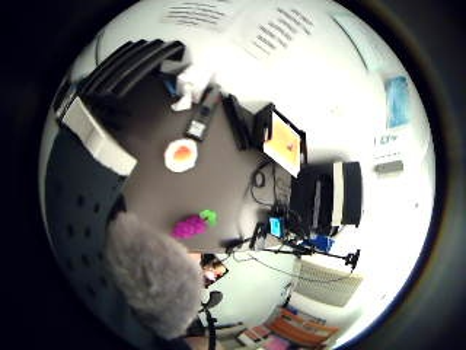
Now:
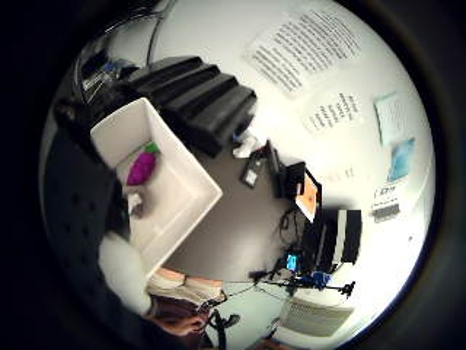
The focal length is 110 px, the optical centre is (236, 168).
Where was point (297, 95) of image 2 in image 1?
[226, 25]
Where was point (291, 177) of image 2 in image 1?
[259, 123]
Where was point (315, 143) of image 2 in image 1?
[273, 74]
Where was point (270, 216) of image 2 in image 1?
[235, 173]
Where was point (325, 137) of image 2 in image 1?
[283, 63]
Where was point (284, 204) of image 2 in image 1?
[253, 157]
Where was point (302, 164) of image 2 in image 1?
[269, 106]
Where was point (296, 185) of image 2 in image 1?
[263, 131]
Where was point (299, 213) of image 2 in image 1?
[278, 167]
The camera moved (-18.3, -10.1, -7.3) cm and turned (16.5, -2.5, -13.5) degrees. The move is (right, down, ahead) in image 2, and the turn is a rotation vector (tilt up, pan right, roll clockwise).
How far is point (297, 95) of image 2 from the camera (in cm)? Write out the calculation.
In image 1: (226, 25)
Lens distortion: too large to triangulate
Estimated depth ≈ 38.4 cm
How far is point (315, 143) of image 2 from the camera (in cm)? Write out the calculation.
In image 1: (273, 74)
Lens distortion: too large to triangulate
Estimated depth ≈ 52.2 cm
